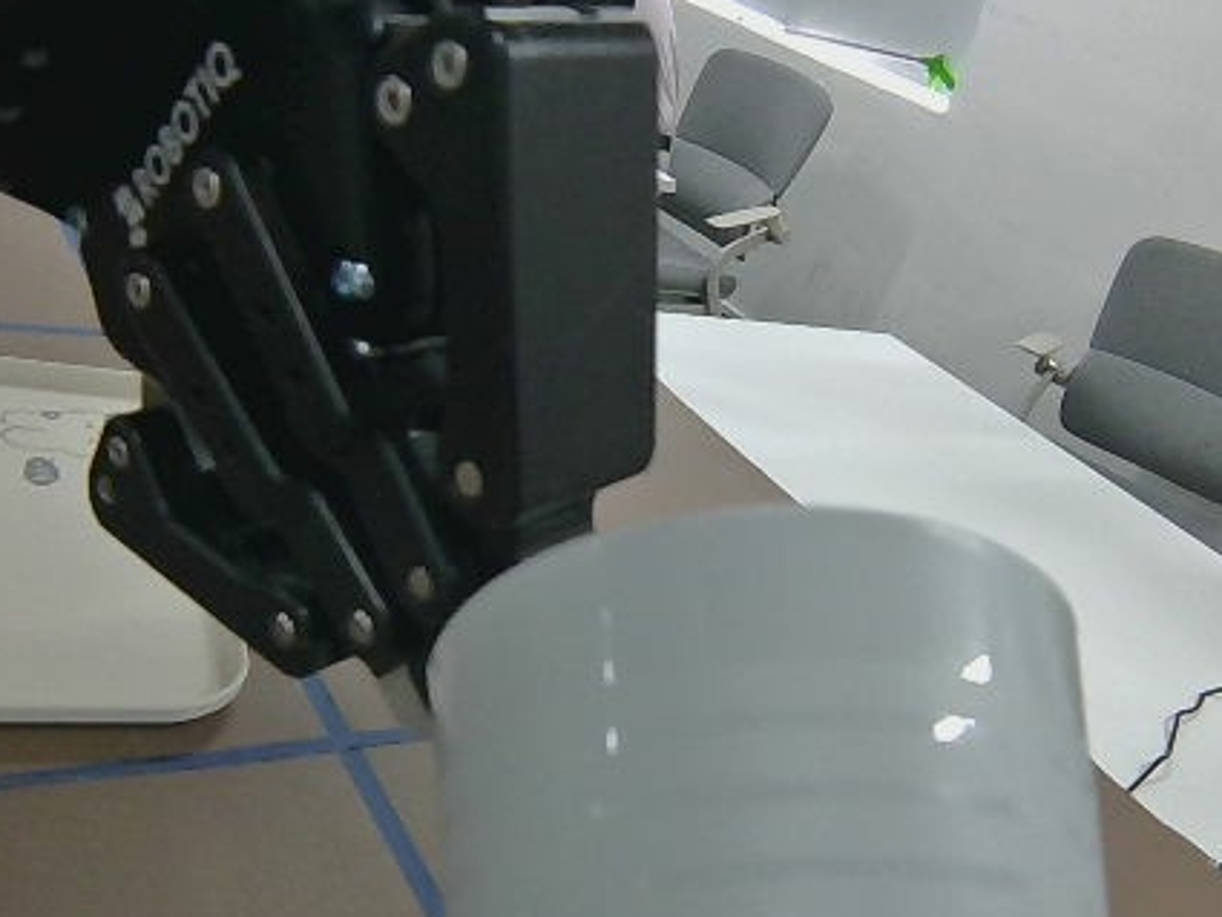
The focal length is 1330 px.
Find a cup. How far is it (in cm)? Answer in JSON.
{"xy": [769, 803], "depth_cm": 12.2}
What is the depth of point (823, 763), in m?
0.123
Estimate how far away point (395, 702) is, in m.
0.238
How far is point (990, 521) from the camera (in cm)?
129.4
